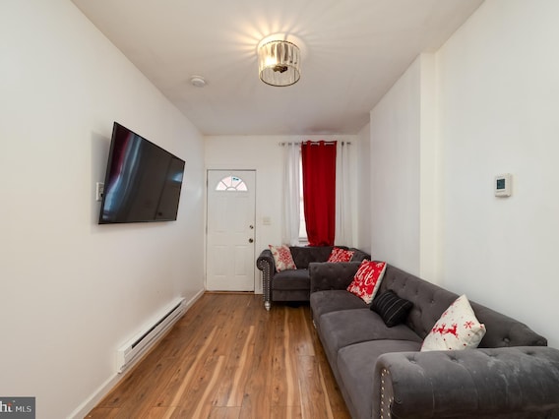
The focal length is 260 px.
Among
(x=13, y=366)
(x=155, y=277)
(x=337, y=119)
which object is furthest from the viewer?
(x=337, y=119)

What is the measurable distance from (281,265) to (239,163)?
1.89 meters

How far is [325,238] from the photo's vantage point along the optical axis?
430 centimetres

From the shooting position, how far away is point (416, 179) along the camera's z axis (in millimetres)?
2265

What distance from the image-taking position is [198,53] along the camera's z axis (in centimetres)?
217

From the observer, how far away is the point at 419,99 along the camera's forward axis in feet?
7.19

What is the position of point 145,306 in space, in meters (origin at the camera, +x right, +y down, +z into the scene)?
(-1.31, 0.94, 2.55)

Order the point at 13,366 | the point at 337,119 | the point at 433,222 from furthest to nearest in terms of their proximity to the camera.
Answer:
the point at 337,119 > the point at 433,222 > the point at 13,366

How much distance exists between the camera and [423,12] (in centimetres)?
171

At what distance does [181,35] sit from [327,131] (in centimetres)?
272

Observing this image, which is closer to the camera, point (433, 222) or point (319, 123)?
point (433, 222)

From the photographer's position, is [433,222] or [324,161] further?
[324,161]

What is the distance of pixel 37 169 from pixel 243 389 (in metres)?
1.99

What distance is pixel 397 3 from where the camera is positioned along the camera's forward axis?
163 cm

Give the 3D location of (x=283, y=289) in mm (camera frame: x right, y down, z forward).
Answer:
(65, 1135, 3681)

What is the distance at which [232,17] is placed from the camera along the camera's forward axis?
69.7 inches

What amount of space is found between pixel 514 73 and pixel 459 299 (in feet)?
4.35

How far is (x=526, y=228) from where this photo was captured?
4.46ft

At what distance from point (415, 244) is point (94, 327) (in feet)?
8.55

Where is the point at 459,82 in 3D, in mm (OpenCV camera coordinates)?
(1327, -941, 1904)

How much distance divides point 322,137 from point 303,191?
998 millimetres

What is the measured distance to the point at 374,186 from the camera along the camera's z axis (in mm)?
3321

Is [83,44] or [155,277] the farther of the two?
[155,277]
